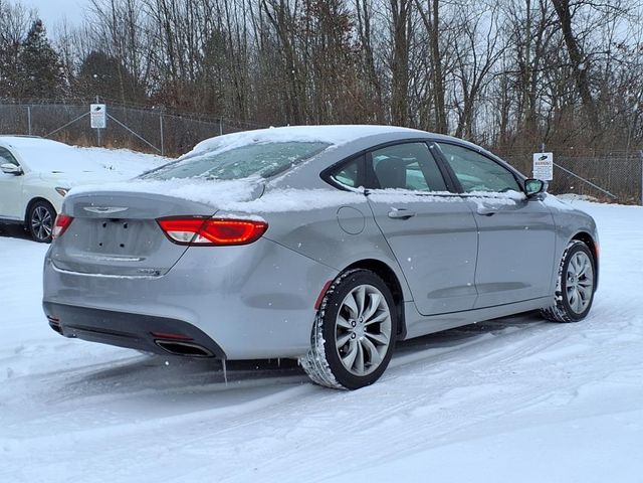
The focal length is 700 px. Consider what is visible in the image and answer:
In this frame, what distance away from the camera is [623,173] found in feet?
70.4

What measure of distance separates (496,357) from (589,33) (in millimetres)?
24620

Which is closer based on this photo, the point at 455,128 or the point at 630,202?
the point at 630,202

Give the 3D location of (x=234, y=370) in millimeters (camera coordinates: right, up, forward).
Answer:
(-559, -830, 4473)

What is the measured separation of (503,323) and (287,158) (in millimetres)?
2724

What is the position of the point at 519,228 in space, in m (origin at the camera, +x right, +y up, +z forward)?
(1.47, 0.09, 5.15)

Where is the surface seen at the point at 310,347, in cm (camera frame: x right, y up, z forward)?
(-6, -56, 371)

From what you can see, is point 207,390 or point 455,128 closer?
point 207,390

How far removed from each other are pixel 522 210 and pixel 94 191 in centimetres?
311

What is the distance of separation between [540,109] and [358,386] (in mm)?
23897

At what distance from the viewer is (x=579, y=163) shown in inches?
877

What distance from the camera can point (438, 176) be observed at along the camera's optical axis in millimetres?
4711

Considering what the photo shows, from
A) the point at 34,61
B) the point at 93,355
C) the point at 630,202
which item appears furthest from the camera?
the point at 34,61

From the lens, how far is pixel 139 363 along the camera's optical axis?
4.65 metres

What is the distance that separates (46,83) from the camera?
42.2 m

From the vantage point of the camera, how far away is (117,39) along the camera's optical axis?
36.1m

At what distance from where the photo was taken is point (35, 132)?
78.4 ft

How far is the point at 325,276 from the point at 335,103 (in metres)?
21.4

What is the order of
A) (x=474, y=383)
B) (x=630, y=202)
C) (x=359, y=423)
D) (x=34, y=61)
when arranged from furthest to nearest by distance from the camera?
(x=34, y=61)
(x=630, y=202)
(x=474, y=383)
(x=359, y=423)

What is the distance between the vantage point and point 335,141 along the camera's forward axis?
4.23 m

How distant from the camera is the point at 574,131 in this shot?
24.5 meters

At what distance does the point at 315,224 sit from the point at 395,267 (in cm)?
66
